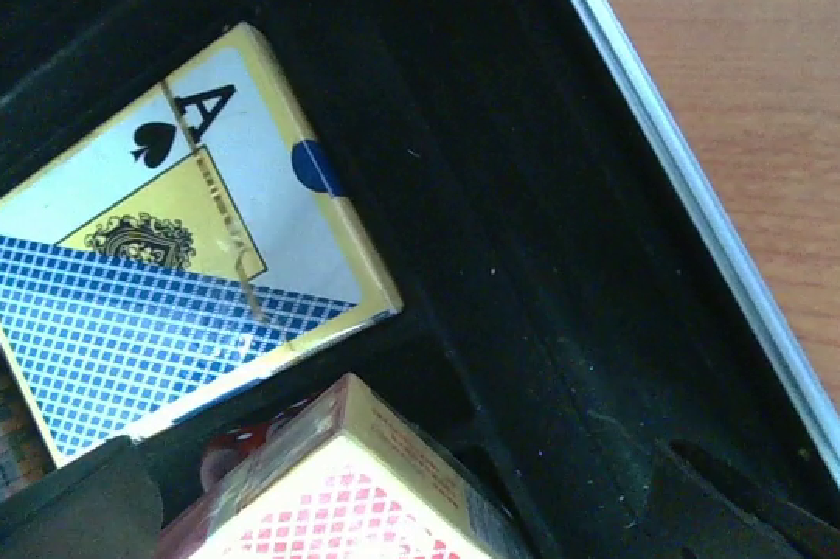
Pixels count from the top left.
To help a person at the camera spot the blue-yellow card pack near (x=174, y=274), should I tell them it's right or left of the red card pack near (x=360, y=553)?
A. left B. right
A. left
If a robot told to pick up whichever of the blue-yellow card pack near (x=174, y=274) or the red card pack near (x=360, y=553) is on the left grabbed the wrong one, which did it grab?
A. the blue-yellow card pack B. the red card pack
B. the red card pack
